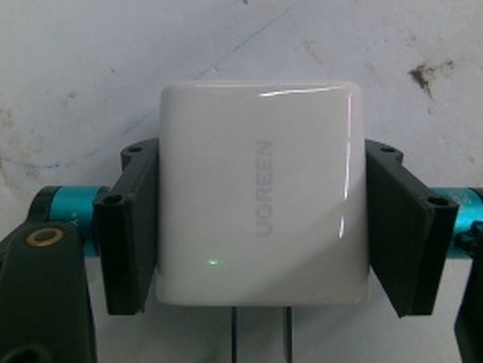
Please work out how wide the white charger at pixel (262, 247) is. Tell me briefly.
The white charger at pixel (262, 247) has a width of 1.7 in.
